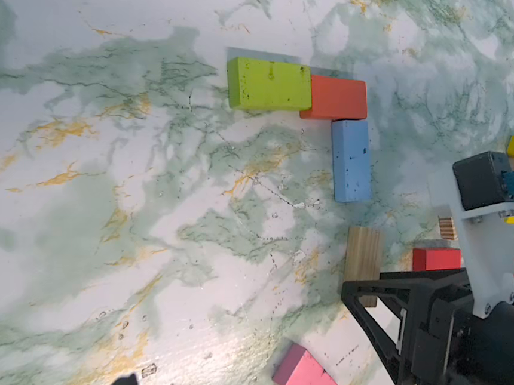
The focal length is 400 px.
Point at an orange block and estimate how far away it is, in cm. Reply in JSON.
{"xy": [336, 95], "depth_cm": 30.9}
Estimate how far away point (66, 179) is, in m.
0.210
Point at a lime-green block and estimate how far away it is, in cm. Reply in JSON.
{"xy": [265, 85], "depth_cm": 26.9}
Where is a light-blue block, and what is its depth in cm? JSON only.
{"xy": [348, 132], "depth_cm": 31.7}
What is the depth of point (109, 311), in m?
0.220
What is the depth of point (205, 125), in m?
0.258
